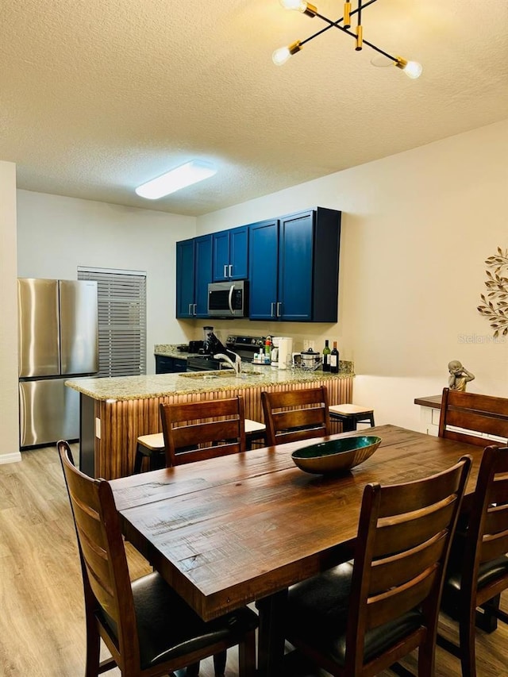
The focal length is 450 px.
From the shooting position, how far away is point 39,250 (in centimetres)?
509

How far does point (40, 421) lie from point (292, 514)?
3.94m

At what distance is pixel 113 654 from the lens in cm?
128

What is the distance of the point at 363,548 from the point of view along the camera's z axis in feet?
3.62

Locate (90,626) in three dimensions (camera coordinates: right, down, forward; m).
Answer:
(-0.51, 0.91, 1.43)

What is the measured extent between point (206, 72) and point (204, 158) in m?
1.37

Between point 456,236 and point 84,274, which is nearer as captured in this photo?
point 456,236

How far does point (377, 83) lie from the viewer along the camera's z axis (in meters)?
2.57

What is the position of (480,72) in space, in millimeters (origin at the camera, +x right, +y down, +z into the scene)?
(1224, -1436, 2445)

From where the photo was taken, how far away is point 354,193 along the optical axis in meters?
4.09

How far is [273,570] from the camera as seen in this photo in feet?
3.64

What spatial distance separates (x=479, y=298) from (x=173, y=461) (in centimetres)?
240

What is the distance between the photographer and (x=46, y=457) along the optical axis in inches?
172

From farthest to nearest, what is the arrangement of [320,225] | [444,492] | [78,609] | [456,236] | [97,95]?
1. [320,225]
2. [456,236]
3. [97,95]
4. [78,609]
5. [444,492]

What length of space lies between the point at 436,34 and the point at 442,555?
224 cm

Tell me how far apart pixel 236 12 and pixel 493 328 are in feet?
8.05

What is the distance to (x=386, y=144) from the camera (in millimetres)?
3502

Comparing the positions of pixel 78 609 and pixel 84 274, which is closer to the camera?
pixel 78 609

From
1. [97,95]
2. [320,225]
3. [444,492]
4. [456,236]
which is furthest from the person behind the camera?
[320,225]

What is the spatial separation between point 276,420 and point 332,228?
239 cm

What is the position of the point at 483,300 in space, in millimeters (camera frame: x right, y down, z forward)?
(1595, -264, 3143)

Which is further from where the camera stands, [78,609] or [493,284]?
[493,284]

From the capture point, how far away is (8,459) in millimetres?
4211
